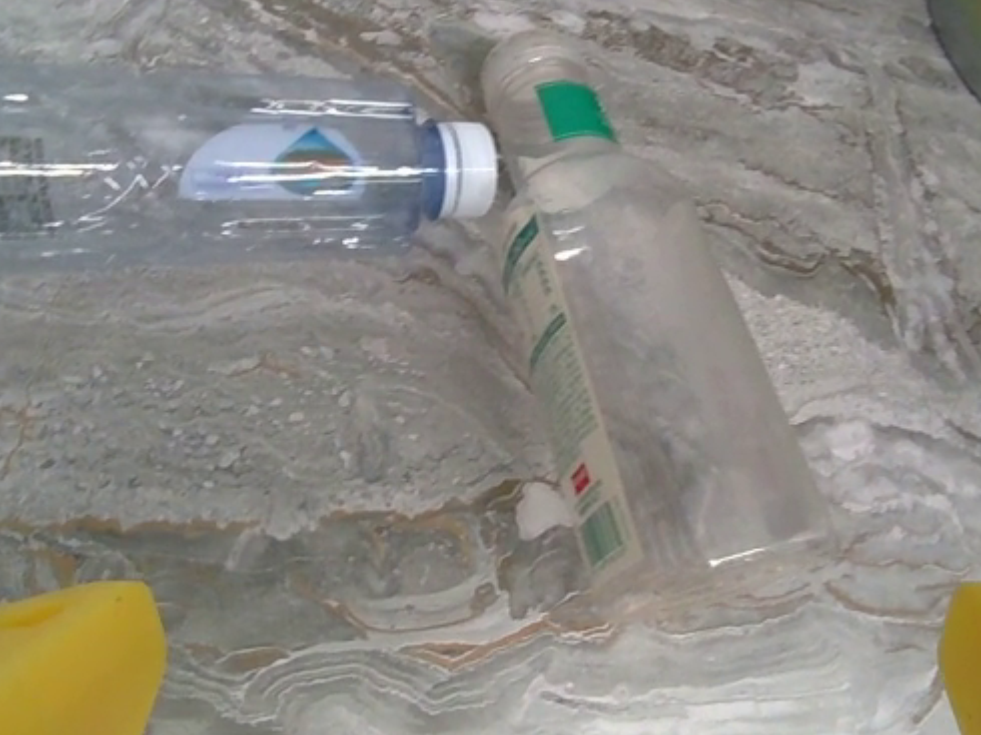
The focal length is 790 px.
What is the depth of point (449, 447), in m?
0.25
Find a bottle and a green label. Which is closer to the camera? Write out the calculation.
Bottle: pixel (23, 165), depth ≈ 19.3 cm
Green label: pixel (571, 105), depth ≈ 27.2 cm
Depths: 19.3 < 27.2
Closer to the camera: bottle
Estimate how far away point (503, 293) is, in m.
0.28
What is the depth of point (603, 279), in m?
0.23
